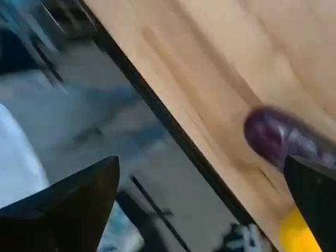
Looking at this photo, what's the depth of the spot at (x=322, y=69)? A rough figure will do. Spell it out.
one hundred fifty-seven millimetres
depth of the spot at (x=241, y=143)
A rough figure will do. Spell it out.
two hundred twenty-one millimetres
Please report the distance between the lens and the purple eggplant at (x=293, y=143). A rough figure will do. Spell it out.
one hundred sixty-seven millimetres
